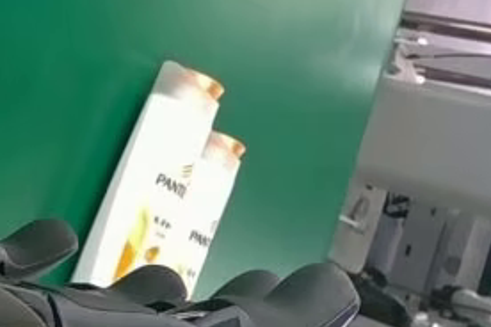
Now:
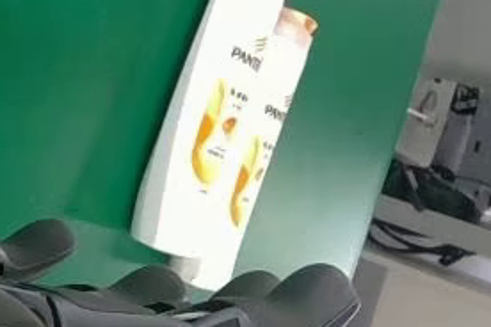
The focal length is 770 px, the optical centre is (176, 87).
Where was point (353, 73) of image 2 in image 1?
[282, 191]
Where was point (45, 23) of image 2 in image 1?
out of view
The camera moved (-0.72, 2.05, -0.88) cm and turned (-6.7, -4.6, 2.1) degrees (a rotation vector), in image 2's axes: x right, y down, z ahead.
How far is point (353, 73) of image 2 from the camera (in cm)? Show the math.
Same point in image 1: (282, 191)
Lens distortion: small
Without the rotation = (282, 191) rotated by (6.7, 4.6, -2.1) degrees = (347, 96)
Shift in y = 96 - 73 = 23 px
Pixels from centre = 96 - 87 = 9 px
Depth = (focal length · move down - pixels from centre · move ahead) / shift = (770 · 2.05 - 9 · (-0.88)) / 23 = (1578.5 - (-7.92)) / 23 = 1586.42 / 23 = 69.0 cm
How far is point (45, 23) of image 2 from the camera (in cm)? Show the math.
Same point in image 1: out of view, so can't triangulate
Depth by eye ≈ 36.4 cm
